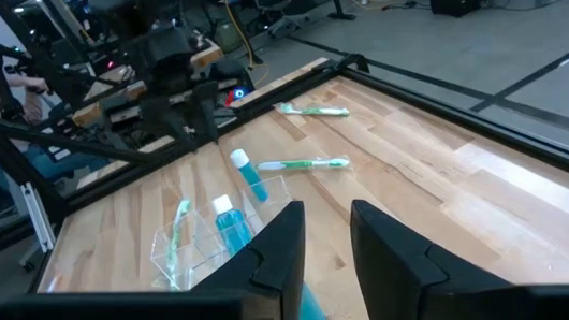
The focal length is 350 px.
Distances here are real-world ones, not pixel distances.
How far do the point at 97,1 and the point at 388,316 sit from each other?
0.442 m

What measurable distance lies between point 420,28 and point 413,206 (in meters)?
3.367

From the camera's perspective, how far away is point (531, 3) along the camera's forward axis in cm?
277.1

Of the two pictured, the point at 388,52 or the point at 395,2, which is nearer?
the point at 388,52

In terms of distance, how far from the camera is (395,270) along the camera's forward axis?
7.0 centimetres

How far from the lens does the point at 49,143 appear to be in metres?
0.727

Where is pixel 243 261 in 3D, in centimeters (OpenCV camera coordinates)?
(-0.8, 2.0, 6.8)

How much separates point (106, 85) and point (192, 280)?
169.5 centimetres

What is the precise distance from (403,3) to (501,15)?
144.7cm

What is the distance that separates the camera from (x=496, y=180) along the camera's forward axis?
0.411m

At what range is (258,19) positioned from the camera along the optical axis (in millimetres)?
4670

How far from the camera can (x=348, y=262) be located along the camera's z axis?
40.0 centimetres

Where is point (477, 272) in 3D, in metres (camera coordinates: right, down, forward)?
(0.035, 0.020, 0.062)

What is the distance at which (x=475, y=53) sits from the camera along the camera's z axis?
2.509 meters

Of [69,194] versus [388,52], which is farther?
[388,52]

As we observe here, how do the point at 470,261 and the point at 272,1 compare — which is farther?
the point at 272,1

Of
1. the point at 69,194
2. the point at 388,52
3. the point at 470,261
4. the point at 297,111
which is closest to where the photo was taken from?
the point at 470,261

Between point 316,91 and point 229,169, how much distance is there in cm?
30.1

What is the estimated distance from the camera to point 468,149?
47.4 cm

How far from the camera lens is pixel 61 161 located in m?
1.838

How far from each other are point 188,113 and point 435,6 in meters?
3.641

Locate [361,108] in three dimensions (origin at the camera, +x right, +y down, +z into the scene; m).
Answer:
(0.153, -0.101, 0.688)

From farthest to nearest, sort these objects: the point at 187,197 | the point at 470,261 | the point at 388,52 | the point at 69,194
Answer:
1. the point at 388,52
2. the point at 69,194
3. the point at 187,197
4. the point at 470,261
